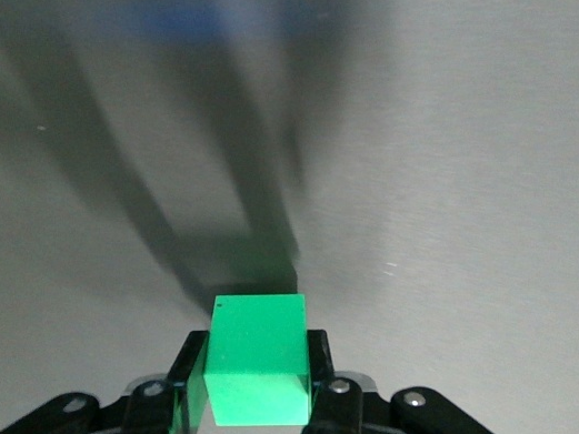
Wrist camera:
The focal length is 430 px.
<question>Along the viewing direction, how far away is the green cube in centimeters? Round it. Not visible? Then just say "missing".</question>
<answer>roughly 14cm</answer>
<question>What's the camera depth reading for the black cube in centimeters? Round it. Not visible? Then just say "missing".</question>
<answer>missing</answer>
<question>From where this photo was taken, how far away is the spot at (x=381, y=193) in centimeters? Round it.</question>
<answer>roughly 14cm</answer>
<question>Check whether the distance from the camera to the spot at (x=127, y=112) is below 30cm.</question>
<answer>yes</answer>
